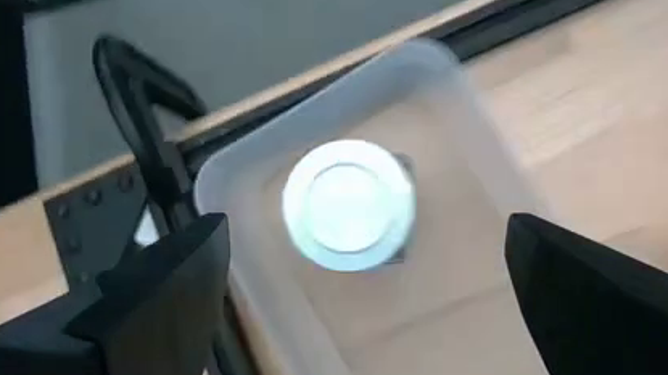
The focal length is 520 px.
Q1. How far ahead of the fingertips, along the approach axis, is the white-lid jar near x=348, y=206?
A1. 7.0 centimetres

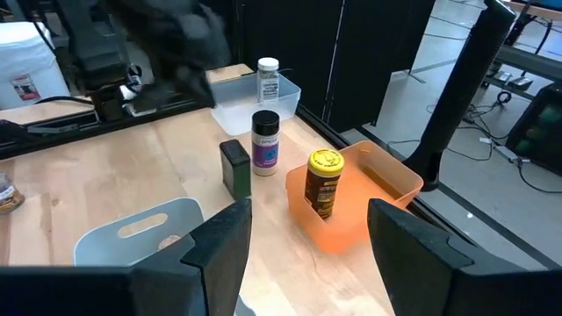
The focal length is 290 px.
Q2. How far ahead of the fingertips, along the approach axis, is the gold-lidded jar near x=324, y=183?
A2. 25.5 centimetres

